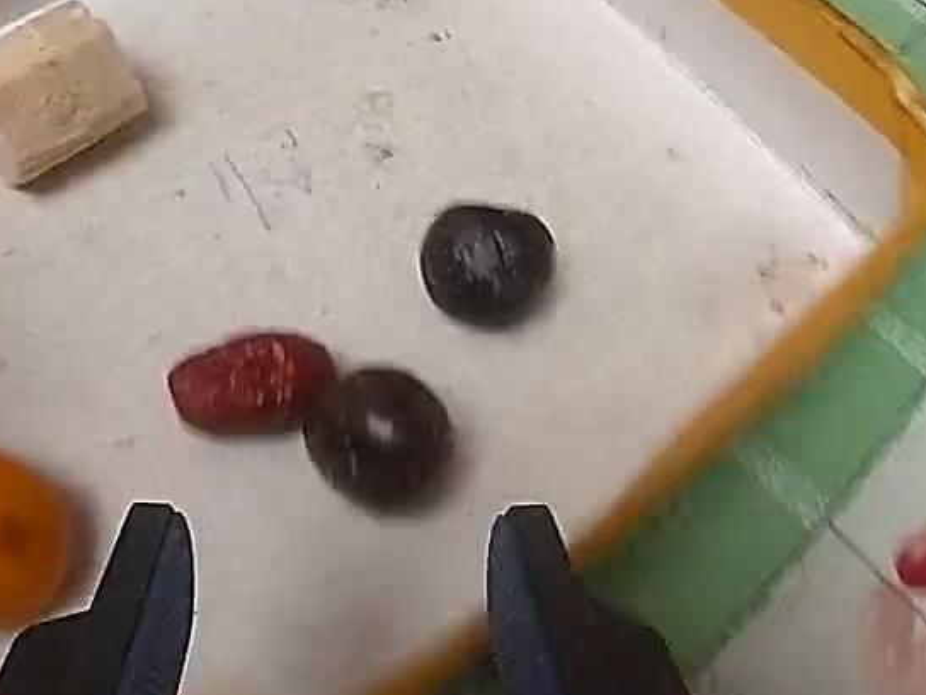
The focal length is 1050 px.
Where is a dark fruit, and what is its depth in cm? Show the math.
Pixel: (377, 436)
Edge pixels: (327, 392), (444, 491)
Span in the image = sqrt((444 - 327)**2 + (491 - 392)**2) = 153 px
Actual span ~ 2.6 cm
Distance from the camera = focal length * actual span / span in the image = 1050 * 2.6 / 153 = 17.8 cm
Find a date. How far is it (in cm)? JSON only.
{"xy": [252, 385], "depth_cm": 18.7}
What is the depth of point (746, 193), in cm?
22.6
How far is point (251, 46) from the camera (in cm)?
24.9
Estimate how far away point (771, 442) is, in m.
0.20
